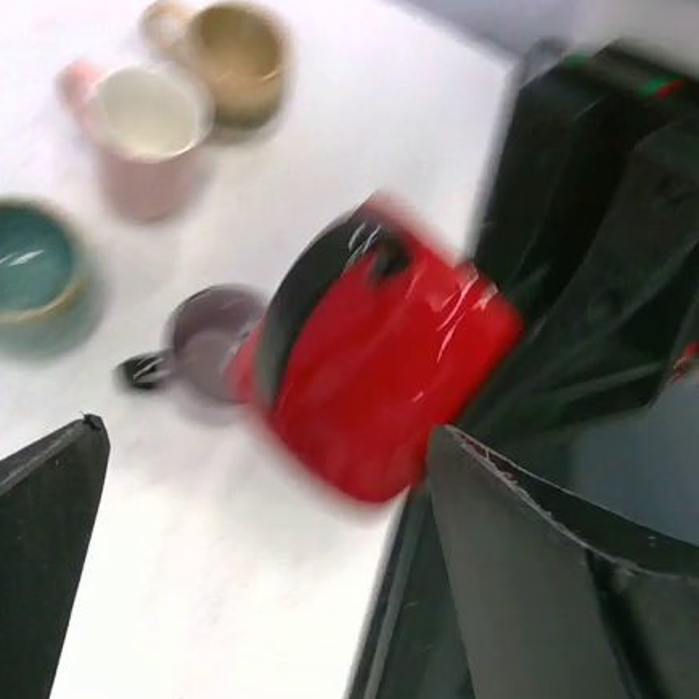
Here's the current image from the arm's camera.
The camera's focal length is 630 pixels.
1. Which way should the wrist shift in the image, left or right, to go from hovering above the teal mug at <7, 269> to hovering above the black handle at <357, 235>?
right
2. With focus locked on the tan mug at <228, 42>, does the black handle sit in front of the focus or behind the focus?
in front of the focus
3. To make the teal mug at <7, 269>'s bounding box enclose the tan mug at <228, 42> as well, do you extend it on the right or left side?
right
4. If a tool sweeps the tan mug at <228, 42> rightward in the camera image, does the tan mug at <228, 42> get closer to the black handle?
yes
